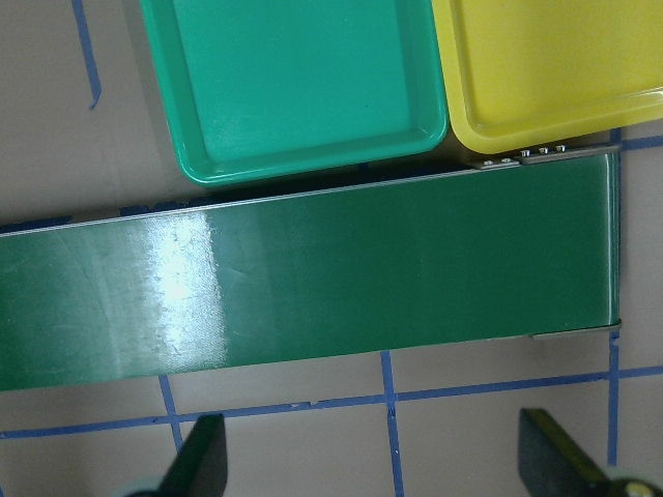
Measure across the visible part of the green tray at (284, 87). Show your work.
Physical span ≈ 24.8 cm
Edges: (162, 95), (437, 53)
Apparent span = √((437 − 162)² + (95 − 53)²) = 278 px
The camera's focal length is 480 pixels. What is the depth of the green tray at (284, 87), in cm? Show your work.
Distance from the camera = focal length × physical span ÷ apparent span = 480 × 24.8 ÷ 278 = 42.8 cm
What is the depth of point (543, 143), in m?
0.428
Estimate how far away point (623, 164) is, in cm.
45.7
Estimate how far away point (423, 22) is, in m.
0.418
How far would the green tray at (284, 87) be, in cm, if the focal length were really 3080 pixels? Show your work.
Distance from the camera = focal length × physical span ÷ apparent span = 3080 × 24.8 ÷ 278 = 274.8 cm
